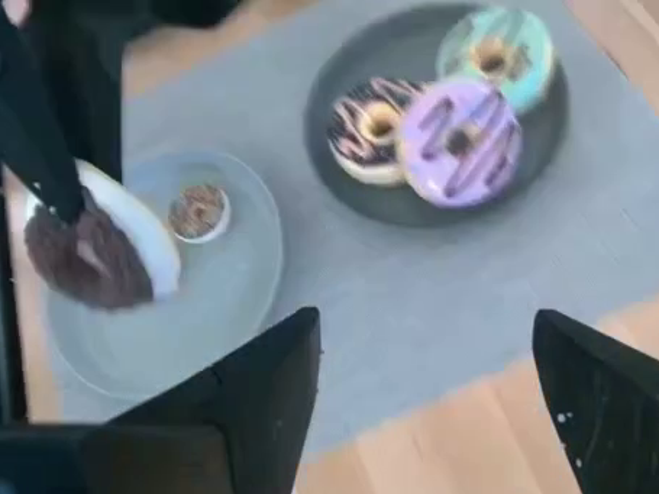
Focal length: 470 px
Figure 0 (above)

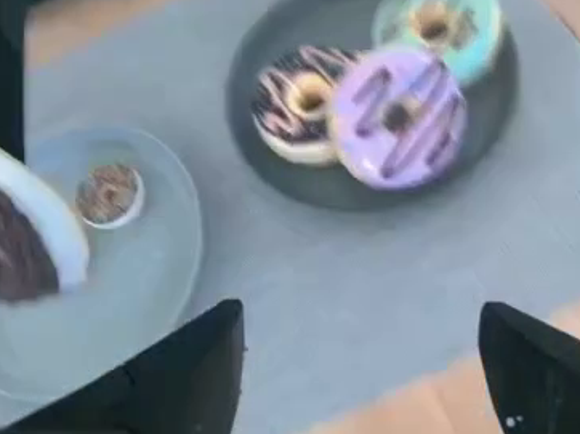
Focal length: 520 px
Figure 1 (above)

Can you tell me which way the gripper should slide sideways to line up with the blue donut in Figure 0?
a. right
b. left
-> a
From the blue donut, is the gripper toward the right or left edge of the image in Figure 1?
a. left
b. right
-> a
